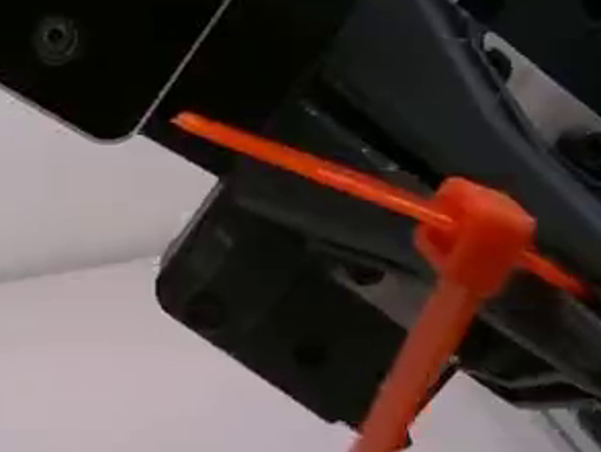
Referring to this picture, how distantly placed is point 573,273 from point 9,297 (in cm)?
93.1

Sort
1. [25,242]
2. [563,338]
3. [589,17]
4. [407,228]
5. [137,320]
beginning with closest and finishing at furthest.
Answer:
[563,338]
[407,228]
[589,17]
[137,320]
[25,242]

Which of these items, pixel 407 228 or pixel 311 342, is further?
pixel 311 342

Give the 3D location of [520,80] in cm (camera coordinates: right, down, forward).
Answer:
(3.4, -2.3, 13.3)

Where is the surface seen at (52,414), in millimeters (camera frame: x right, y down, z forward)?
(-229, 174, 712)

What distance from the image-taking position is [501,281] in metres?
0.080

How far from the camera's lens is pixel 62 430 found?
0.689m

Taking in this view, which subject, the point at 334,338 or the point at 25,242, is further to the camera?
the point at 25,242

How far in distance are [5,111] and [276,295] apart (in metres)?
0.818

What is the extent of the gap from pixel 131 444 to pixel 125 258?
0.368 metres

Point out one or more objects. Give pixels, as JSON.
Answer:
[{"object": "cable tie", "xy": [475, 228]}]

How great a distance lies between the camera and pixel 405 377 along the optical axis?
0.086 metres

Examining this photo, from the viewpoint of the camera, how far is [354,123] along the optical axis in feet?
0.398

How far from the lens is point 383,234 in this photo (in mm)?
102

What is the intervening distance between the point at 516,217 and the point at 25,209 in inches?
36.59

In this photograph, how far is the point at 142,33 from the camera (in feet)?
0.429

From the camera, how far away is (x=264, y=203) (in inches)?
4.94

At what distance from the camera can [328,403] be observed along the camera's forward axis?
0.161 m
